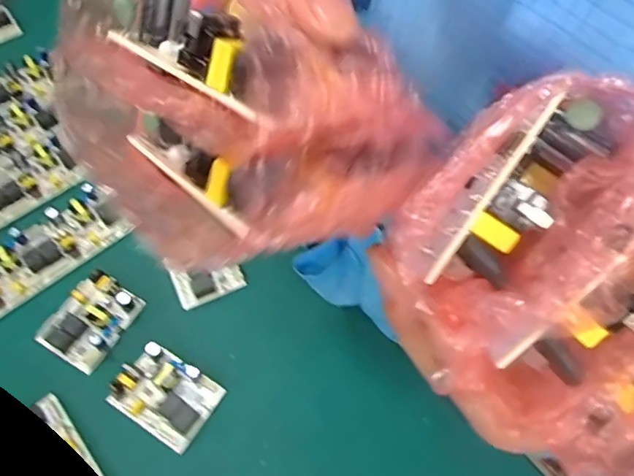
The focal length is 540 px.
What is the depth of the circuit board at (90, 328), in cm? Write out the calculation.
Edges: (118, 281), (59, 357)
True span: about 8.8 cm
Apparent span = sqrt((118 - 59)^2 + (357 - 281)^2) = 96 px
Distance = focal length * true span / apparent span = 540 * 8.8 / 96 = 49.5 cm
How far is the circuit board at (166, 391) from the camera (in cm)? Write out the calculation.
Edges: (122, 365), (204, 424)
True span: about 8.7 cm
Apparent span = sqrt((204 - 122)^2 + (424 - 365)^2) = 101 px
Distance = focal length * true span / apparent span = 540 * 8.7 / 101 = 46.5 cm
